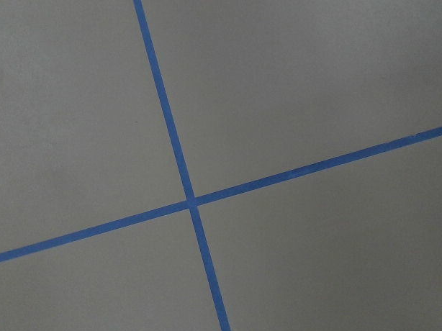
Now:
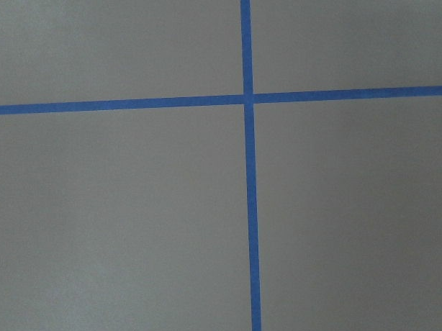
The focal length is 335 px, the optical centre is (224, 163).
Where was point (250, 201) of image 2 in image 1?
[215, 297]
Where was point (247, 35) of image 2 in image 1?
[179, 149]
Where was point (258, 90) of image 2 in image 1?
[198, 193]
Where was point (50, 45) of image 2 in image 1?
[9, 197]
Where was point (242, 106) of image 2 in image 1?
[187, 210]
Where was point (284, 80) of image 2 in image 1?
[219, 179]
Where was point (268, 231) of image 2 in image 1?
[239, 323]
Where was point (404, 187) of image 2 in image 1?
[351, 249]
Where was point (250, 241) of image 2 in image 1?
out of view
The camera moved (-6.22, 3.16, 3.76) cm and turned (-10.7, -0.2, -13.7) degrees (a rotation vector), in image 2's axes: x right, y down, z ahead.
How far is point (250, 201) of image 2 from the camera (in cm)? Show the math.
Match in image 1: (215, 297)
Lens distortion: small
Without the rotation = (215, 297) rotated by (10.7, 0.2, 13.7) degrees = (194, 224)
Disparity in x = 194 - 250 = -56 px
Pixels from centre = 194 - 224 = -30 px
Depth = (focal length * move right - pixels from centre * move ahead) / disparity = (335 * (-6.22) - (-30) * 3.76) / (-56) = (-2083.7 - (-112.8)) / (-56) = -1970.9 / (-56) = 35.2 cm
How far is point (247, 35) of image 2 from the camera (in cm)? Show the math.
Match in image 1: (179, 149)
Lens distortion: small
Without the rotation = (179, 149) rotated by (10.7, 0.2, 13.7) degrees = (191, 75)
Disparity in x = 191 - 247 = -56 px
Pixels from centre = 191 - 224 = -33 px
Depth = (focal length * move right - pixels from centre * move ahead) / disparity = (335 * (-6.22) - (-33) * 3.76) / (-56) = (-2083.7 - (-124.08)) / (-56) = -1959.62 / (-56) = 35.0 cm
